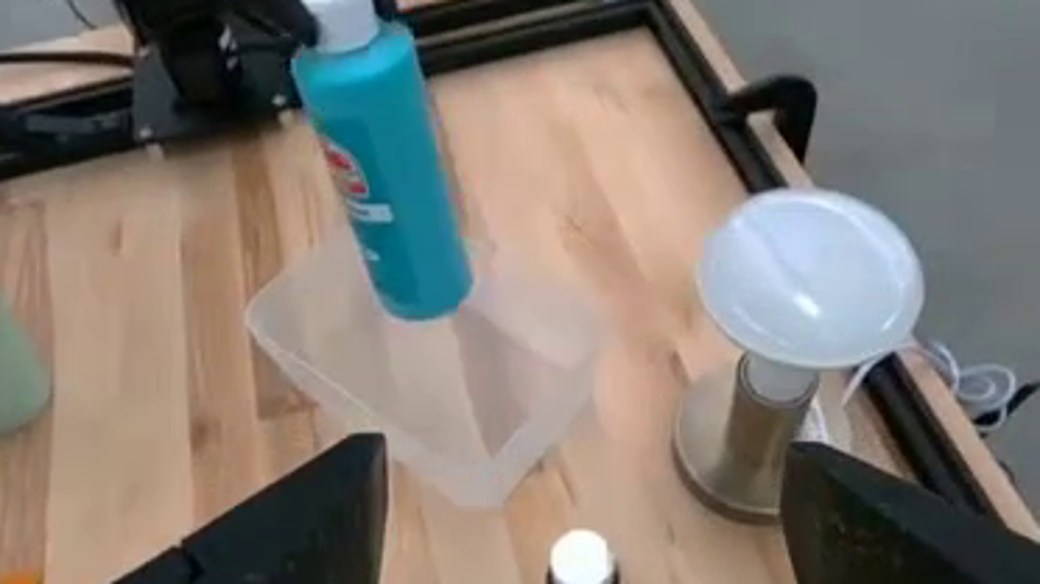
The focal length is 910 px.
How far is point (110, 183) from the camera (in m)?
0.715
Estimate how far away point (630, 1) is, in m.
0.767
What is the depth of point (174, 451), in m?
0.560
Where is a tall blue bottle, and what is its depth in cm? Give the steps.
Location: (356, 74)
Edge pixels: (327, 160), (431, 126)
Size in the image = sqrt((431 - 327)^2 + (160 - 126)^2) = 109 px
Actual size ≈ 4.4 cm
Distance from the camera = focal length * actual size / size in the image = 910 * 4.4 / 109 = 36.7 cm
